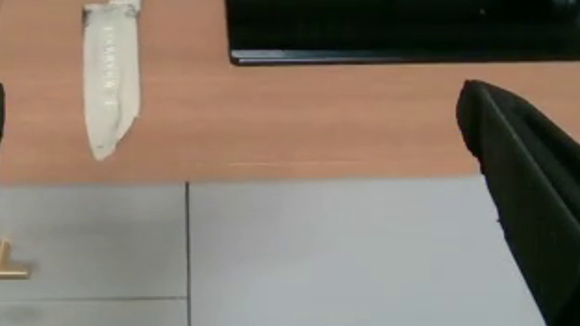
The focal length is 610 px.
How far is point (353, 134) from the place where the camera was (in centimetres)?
46.0

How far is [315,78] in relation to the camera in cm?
48.5

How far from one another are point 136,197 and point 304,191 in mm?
121

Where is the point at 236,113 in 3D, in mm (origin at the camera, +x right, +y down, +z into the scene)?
(-42, -37, 455)

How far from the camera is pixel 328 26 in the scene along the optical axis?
0.514 metres

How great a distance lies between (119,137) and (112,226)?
0.077 metres

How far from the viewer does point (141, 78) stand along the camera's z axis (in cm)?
45.4

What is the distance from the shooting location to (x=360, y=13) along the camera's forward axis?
527 millimetres

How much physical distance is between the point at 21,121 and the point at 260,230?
0.660 ft

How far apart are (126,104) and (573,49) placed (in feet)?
1.204

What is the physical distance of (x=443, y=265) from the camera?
0.559 meters

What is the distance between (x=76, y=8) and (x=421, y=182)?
12.16 inches

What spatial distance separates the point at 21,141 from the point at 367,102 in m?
0.260

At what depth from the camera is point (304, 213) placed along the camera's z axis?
18.56 inches

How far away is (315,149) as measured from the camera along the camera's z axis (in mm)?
449

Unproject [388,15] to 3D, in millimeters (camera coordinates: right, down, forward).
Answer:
(82, -127, 530)

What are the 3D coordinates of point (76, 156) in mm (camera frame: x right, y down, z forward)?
(-151, -4, 412)

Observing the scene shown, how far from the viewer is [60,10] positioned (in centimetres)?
48.4
